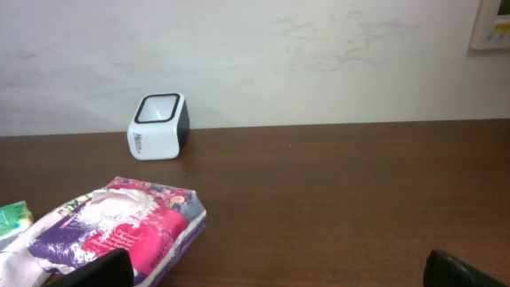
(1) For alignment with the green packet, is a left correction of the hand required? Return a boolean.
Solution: true
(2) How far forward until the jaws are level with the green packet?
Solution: approximately 193 millimeters
